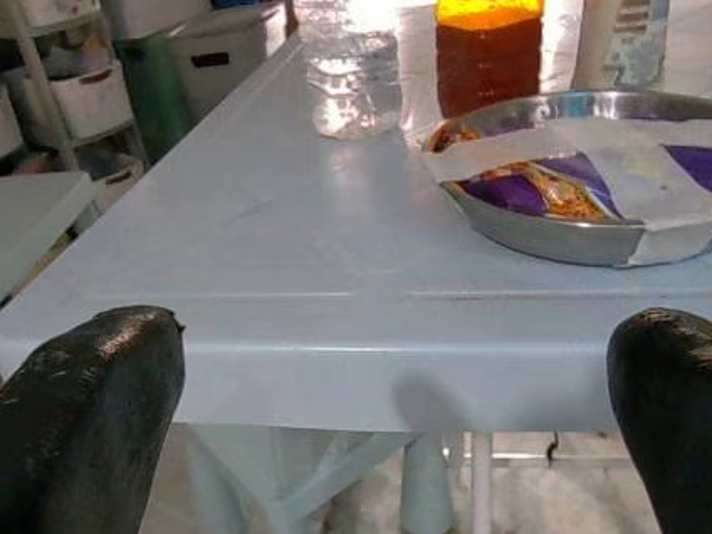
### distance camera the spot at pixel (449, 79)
17.9 inches

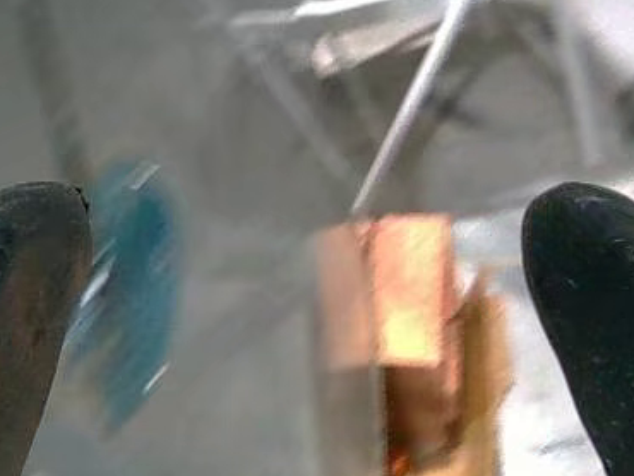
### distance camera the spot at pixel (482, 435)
32.4 inches

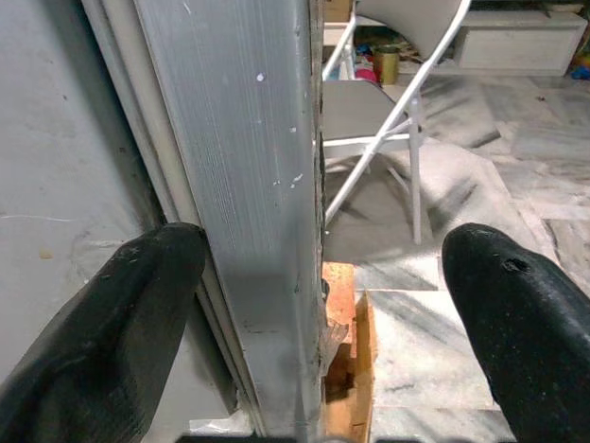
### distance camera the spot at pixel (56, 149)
3.6 inches

